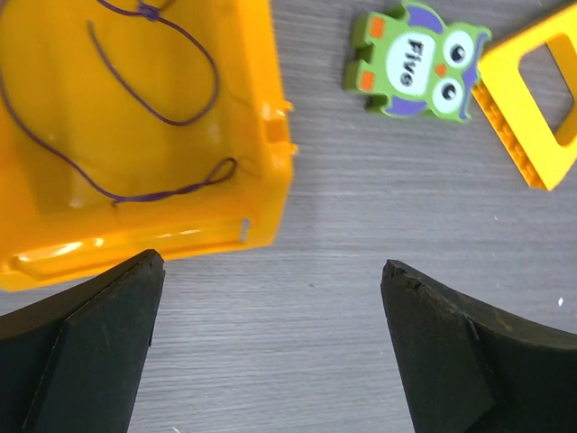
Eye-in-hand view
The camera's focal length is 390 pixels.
Query: Was the camera aimed too far left to have the green owl block located at (x=412, y=68) centred? Return JSON.
Result: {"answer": "yes"}
Query: Which side of the gripper, from the camera's view, would an incorrect description put the green owl block located at (x=412, y=68) on, left or right? Return JSON.
Result: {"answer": "left"}
